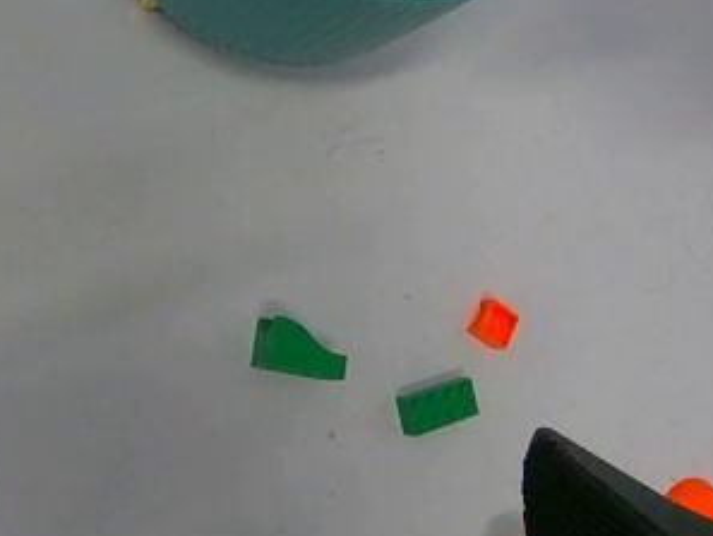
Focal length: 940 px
What's the depth of pixel 363,126 in this frame (cm)? No need to be exact. Tell me briefly.
Answer: 38cm from the camera.
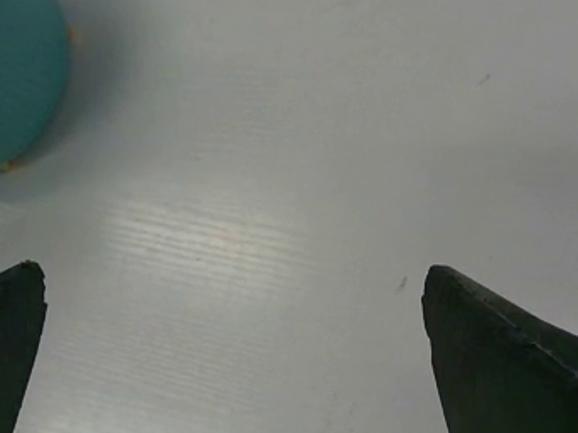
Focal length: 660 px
What's the depth of pixel 535,135 in this frame (cm)? No need to be exact. Tell me briefly.
Answer: 34cm from the camera.
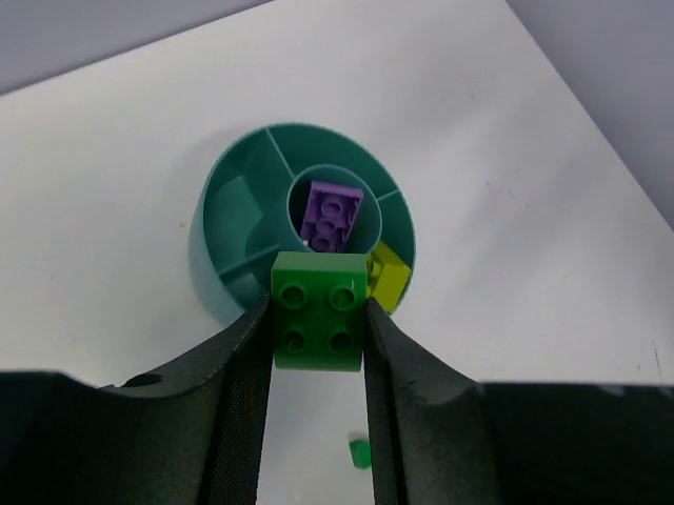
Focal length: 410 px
What's the depth of pixel 492,469 in this frame (cm)? No need to be exact. Tell me briefly.
Answer: 4cm from the camera.
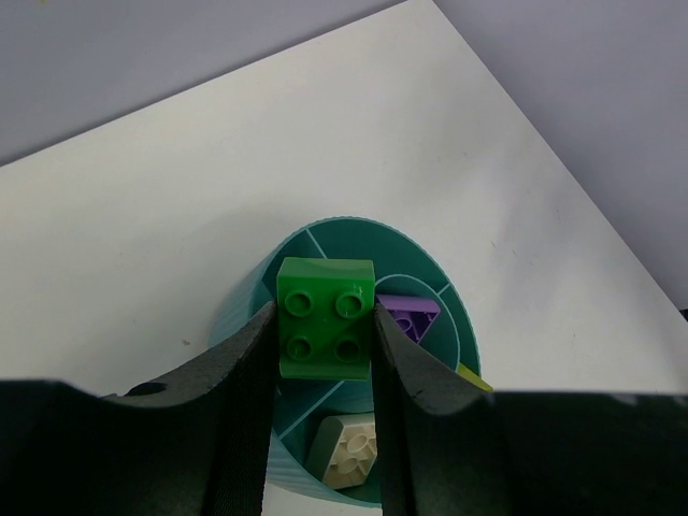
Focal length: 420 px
What's the depth of pixel 363,99 in this frame (cm)? No need to be exact. Tell me briefly.
Answer: 44cm from the camera.
